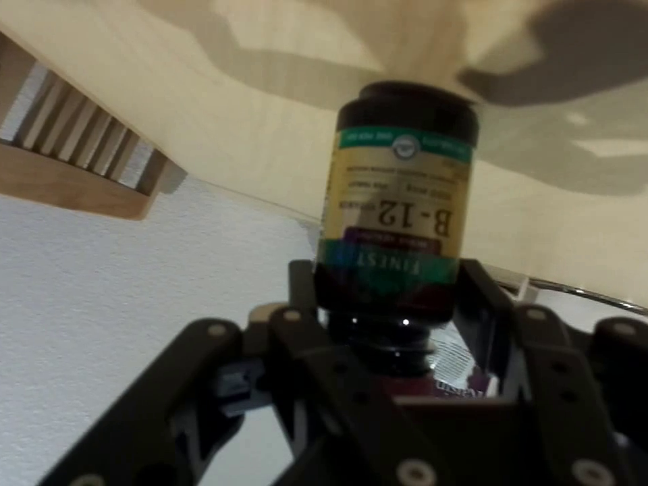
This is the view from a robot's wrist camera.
Q: I'd like to know the distance between the surface at 362,445 and the bottle seen at 398,202. Tell me briefly.
A: They're about 3 inches apart.
Q: I'd like to know the distance between the surface at 362,290 and the surface at 647,94. Tell me briefly.
A: They're about 3 inches apart.
Q: I'd like to know the distance between the surface at 396,61 and the surface at 621,78. Tell me briefly.
A: They're about 2 inches apart.
Q: I'd like to know the distance between the surface at 565,133 and the surface at 395,279. Tell me briefly.
A: They're about 3 inches apart.
